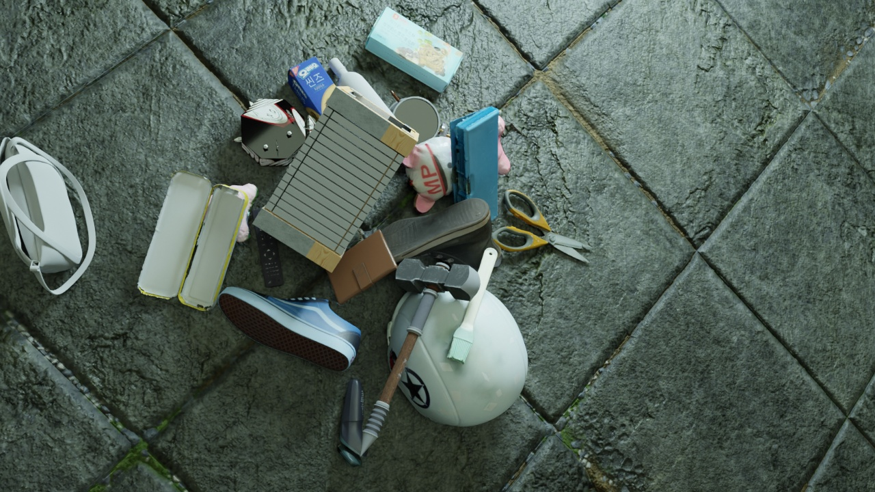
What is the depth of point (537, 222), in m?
1.221
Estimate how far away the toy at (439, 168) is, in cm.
115.2
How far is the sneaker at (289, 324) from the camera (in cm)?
105.2
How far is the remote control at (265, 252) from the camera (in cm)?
107.5
